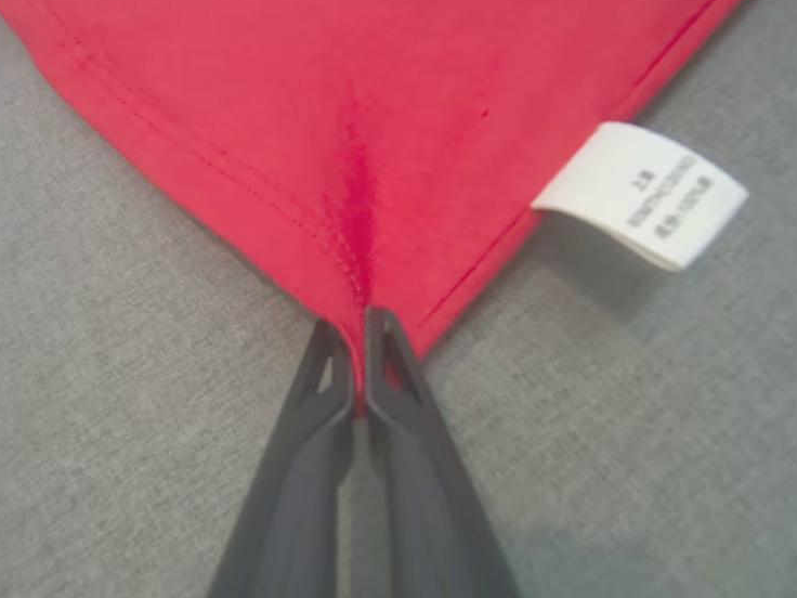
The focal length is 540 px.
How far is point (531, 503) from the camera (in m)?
0.101
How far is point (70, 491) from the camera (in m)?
0.117
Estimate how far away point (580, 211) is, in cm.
10.3
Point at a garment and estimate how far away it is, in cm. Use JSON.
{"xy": [326, 35], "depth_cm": 15.8}
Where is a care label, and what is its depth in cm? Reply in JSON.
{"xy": [641, 194], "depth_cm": 9.8}
